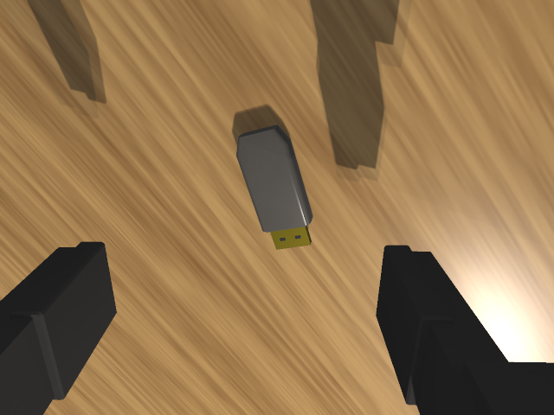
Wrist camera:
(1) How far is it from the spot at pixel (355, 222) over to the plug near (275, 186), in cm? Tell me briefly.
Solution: The 3D distance between the spot at pixel (355, 222) and the plug near (275, 186) comes to 3.4 centimetres.
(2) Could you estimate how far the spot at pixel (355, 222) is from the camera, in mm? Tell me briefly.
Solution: The spot at pixel (355, 222) appears at a camera distance of 150 millimetres.
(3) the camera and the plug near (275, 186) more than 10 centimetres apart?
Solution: Yes
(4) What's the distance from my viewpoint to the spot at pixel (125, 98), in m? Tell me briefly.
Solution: The camera is separated from the spot at pixel (125, 98) by 0.150 metres.
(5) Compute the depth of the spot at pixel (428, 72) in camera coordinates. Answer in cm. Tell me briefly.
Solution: Seen from the camera, the spot at pixel (428, 72) lies at a depth of 12.2 centimetres.
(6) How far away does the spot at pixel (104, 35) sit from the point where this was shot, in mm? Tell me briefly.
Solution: Looking through the camera, the spot at pixel (104, 35) is about 141 millimetres away.
